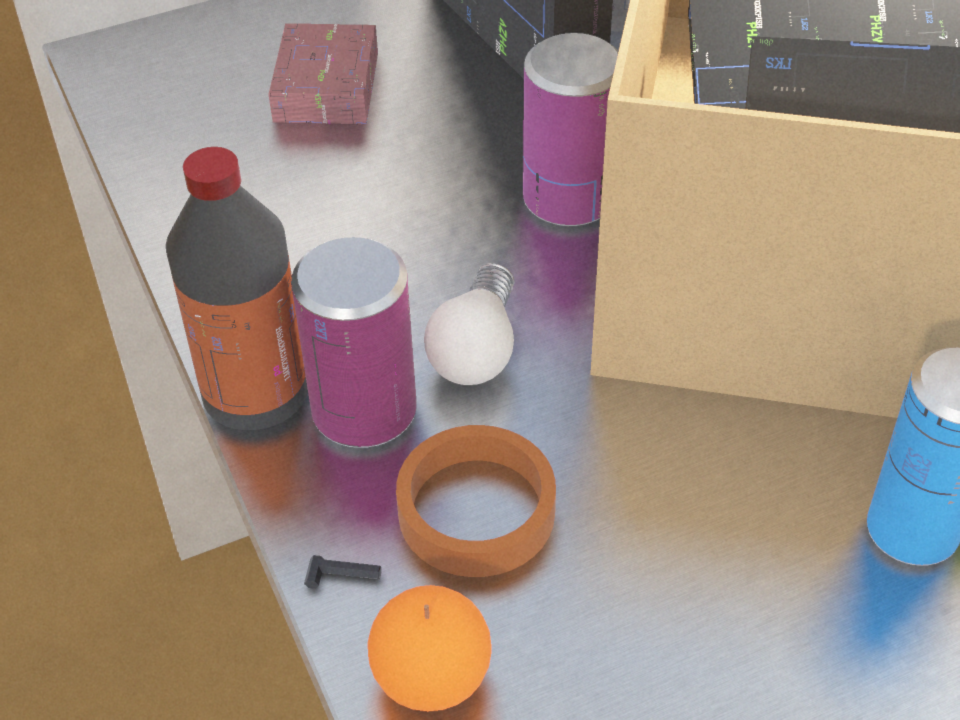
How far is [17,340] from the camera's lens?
77.30 inches

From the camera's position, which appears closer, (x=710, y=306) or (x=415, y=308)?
(x=710, y=306)

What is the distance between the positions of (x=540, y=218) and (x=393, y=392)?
22.2 centimetres

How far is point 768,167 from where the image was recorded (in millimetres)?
778

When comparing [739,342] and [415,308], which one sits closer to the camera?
[739,342]

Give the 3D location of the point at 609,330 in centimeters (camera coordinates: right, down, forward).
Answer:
(8.0, -1.8, 89.5)

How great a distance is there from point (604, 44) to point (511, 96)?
171 millimetres

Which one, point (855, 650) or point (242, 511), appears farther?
point (242, 511)

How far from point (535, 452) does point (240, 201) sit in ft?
0.74

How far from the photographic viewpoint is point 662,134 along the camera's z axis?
0.78 m

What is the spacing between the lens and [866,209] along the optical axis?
785mm

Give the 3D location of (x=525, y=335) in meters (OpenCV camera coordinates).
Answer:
(0.030, -0.016, 0.953)

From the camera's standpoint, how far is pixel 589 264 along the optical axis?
99.7 centimetres

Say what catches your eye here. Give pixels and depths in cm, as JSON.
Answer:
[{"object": "box", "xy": [324, 74], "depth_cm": 109.9}, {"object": "bottle", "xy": [236, 297], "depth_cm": 81.6}]

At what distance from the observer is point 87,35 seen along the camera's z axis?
1185 mm

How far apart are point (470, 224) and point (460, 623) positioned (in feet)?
1.20

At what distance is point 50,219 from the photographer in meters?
2.12

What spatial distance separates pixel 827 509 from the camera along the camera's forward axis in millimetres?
856
